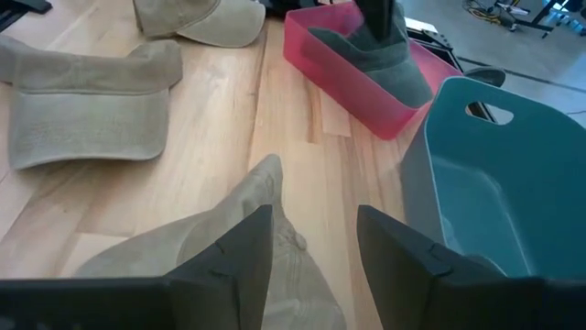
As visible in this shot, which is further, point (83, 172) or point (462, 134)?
point (462, 134)

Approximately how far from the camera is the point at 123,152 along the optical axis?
273 mm

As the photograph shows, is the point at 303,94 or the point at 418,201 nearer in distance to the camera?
the point at 418,201

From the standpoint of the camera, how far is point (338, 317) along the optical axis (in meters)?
0.258

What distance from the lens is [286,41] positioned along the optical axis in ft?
1.554

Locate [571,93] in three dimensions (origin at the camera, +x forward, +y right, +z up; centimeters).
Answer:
(296.4, 282.3, 73.5)

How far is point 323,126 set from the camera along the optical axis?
1.351 feet

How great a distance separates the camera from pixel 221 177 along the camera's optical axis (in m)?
0.320

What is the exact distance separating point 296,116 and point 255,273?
0.352 m

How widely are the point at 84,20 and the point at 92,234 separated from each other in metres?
0.354

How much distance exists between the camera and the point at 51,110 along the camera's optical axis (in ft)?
0.885

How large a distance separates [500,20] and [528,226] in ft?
15.039

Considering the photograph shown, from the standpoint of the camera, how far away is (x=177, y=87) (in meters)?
0.392

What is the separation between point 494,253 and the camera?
342 millimetres

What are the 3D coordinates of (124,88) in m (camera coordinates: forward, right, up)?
(0.306, -0.173, 0.081)

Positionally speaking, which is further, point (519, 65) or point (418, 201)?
point (519, 65)

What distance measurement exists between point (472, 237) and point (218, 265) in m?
0.372
